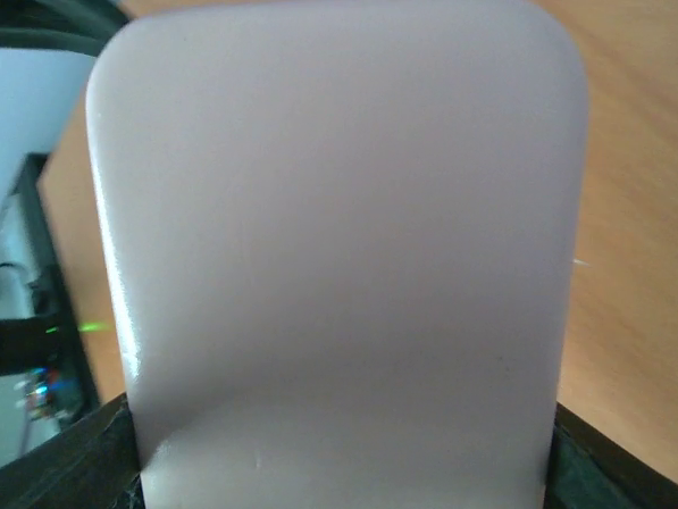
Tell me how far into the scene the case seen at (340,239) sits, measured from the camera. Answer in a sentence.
The image puts the case seen at (340,239) at a depth of 63 millimetres.
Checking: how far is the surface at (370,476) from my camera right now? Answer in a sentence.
The depth at the surface at (370,476) is 74 millimetres.
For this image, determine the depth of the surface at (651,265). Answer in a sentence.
In camera coordinates, the surface at (651,265) has a depth of 180 millimetres.
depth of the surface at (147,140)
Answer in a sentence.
The distance between the lens and the surface at (147,140) is 60 millimetres.
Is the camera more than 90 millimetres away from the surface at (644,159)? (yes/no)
Yes.
